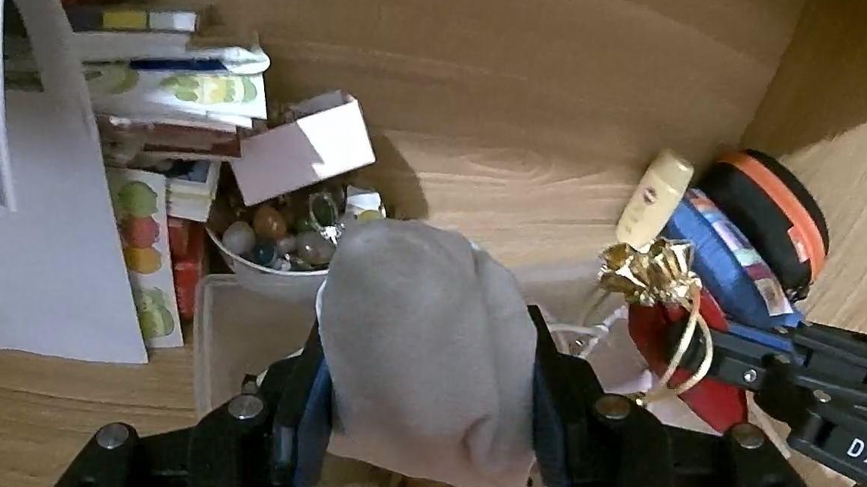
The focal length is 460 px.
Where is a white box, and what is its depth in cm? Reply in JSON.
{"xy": [299, 154], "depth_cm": 22.1}
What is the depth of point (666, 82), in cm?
35.7
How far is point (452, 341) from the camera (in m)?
0.097
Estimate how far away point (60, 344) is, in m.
0.176
